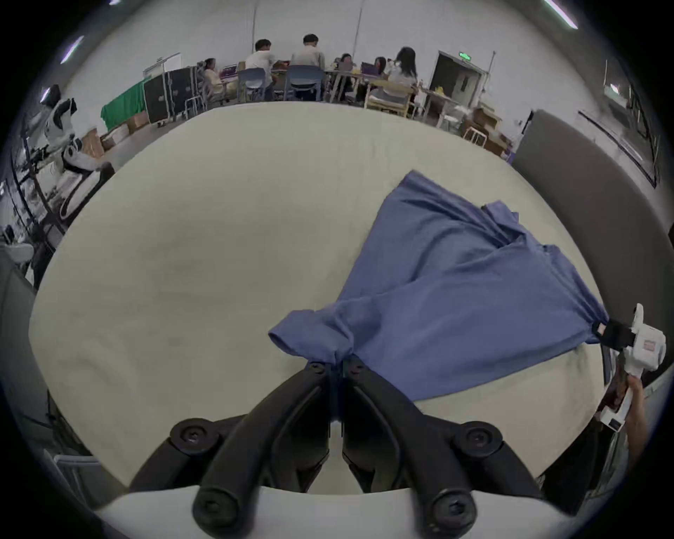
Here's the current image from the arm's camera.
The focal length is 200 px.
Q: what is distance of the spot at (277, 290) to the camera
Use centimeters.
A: about 21 cm
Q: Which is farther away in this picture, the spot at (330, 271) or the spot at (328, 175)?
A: the spot at (328, 175)
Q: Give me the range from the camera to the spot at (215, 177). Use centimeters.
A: about 32 cm
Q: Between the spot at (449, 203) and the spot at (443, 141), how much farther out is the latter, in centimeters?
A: about 40 cm
